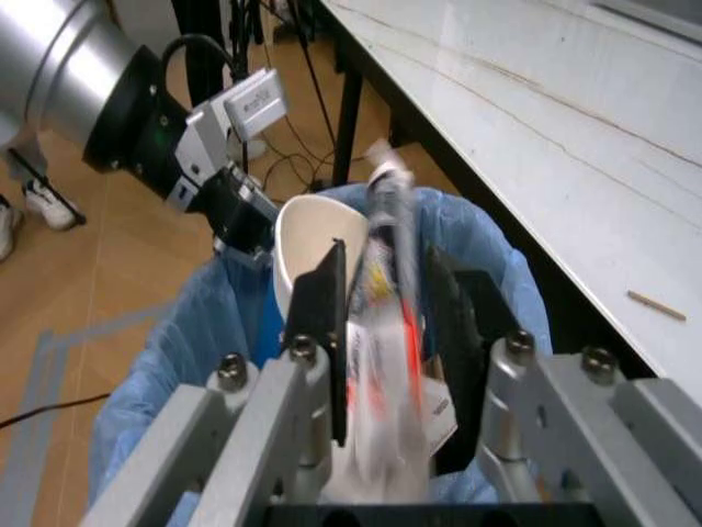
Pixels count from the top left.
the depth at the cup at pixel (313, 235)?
23.2 cm
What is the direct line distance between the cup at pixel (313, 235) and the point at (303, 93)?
228.9 cm
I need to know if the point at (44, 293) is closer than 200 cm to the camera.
Yep
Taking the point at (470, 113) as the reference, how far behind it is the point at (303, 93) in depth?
190.2 cm
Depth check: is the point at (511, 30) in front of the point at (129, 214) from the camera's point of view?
Yep
